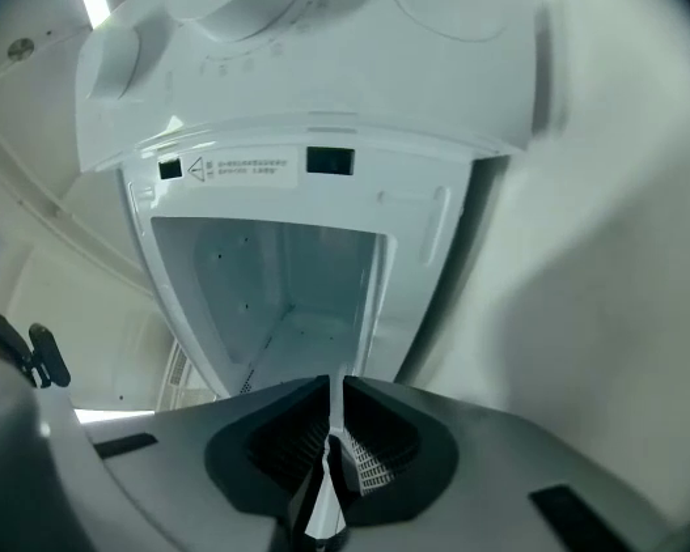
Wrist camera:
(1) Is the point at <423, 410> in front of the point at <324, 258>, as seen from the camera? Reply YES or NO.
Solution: YES
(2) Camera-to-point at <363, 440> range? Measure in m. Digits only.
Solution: 0.086
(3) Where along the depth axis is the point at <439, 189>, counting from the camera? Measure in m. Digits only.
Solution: 0.082
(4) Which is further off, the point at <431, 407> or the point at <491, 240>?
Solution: point at <491, 240>
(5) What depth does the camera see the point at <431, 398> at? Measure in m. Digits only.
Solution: 0.075
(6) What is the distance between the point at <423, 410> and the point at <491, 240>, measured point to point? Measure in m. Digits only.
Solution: 0.087
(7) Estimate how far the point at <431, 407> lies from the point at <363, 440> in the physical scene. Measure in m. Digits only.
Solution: 0.047
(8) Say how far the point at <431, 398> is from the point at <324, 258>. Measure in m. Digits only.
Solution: 0.344
